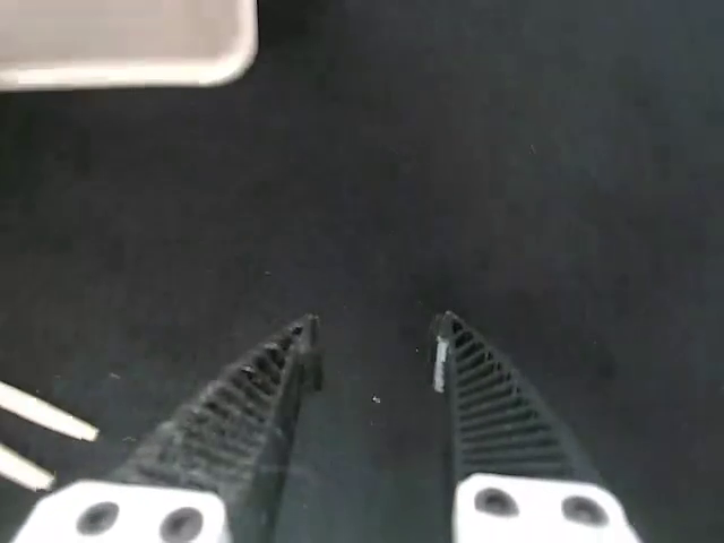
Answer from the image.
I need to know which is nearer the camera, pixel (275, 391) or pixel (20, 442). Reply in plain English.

Of pixel (275, 391) and pixel (20, 442), nearest the camera position is pixel (275, 391).

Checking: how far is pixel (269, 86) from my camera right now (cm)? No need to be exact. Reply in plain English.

From the lens, pixel (269, 86) is about 19 centimeters away.

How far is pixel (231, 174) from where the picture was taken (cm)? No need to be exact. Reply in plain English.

The scene depth at pixel (231, 174) is 19 centimeters.

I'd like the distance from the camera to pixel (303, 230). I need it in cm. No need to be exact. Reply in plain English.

By my estimate, pixel (303, 230) is 18 centimeters from the camera.

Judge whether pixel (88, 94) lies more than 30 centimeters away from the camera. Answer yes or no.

no

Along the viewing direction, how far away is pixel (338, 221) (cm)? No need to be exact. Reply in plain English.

From where the picture was taken, pixel (338, 221) is about 19 centimeters away.

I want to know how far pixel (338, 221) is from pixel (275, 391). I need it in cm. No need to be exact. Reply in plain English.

Between pixel (338, 221) and pixel (275, 391), the distance is 9 centimeters.

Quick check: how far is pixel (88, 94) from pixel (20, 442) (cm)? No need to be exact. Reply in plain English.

Straight-line distance, pixel (88, 94) to pixel (20, 442): 12 centimeters.

